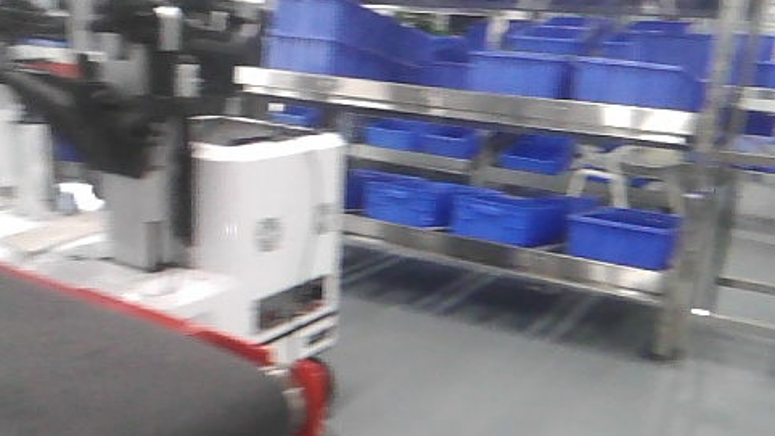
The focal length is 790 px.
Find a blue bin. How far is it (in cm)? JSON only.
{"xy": [623, 237], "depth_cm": 284.8}
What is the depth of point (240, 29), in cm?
161.7
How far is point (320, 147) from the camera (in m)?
2.06
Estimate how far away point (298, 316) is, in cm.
216.6
